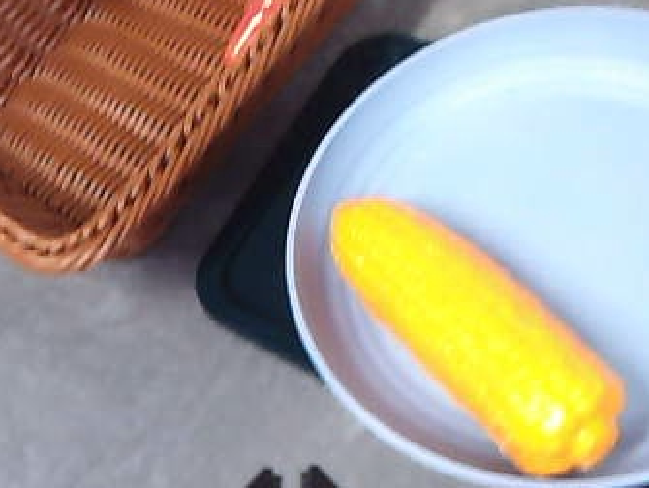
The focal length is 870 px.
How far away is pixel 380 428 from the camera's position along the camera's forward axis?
0.997 feet

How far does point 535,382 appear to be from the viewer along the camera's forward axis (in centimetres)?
27.7

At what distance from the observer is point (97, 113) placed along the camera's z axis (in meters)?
0.446

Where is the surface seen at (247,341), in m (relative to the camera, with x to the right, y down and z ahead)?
(-0.033, 0.042, 0.367)

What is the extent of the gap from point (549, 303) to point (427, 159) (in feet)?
0.273

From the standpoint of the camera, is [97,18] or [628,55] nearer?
[628,55]

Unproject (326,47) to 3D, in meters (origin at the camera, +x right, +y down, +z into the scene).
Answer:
(0.001, -0.098, 0.441)

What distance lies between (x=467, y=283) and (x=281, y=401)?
0.310 feet

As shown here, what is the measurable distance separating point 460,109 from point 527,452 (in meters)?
0.164

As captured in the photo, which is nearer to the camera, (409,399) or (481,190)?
(409,399)

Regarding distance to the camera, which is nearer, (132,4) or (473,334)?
(473,334)

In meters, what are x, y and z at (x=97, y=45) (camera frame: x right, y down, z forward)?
(-0.122, -0.107, 0.471)

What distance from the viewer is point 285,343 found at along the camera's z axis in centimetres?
35.4

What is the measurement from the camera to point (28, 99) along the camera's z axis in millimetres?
465

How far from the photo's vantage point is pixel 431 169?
37.5cm

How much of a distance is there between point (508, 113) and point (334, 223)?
3.69 inches

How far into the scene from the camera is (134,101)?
443 millimetres

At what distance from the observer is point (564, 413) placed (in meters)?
0.271

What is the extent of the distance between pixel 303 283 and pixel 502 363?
0.088 meters

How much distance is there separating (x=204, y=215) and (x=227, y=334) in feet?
0.213

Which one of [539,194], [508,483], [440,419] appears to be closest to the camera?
[508,483]

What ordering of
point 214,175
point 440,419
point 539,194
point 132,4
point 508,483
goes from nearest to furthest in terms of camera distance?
point 508,483
point 440,419
point 539,194
point 214,175
point 132,4

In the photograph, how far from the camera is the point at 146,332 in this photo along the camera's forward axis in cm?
38.2
